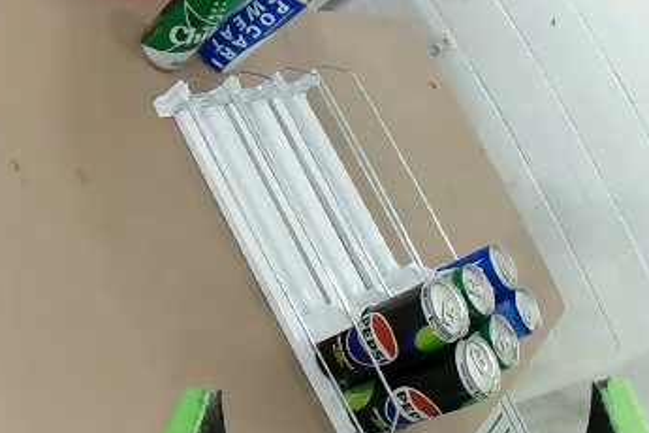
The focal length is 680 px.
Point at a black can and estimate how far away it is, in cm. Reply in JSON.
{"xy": [426, 319], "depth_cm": 52.9}
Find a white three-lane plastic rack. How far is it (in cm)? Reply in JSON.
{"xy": [316, 249], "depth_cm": 68.8}
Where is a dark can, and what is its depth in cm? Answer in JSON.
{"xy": [429, 386], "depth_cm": 54.3}
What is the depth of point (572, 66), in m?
1.894
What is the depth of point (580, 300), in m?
1.993
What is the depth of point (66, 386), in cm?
43.6
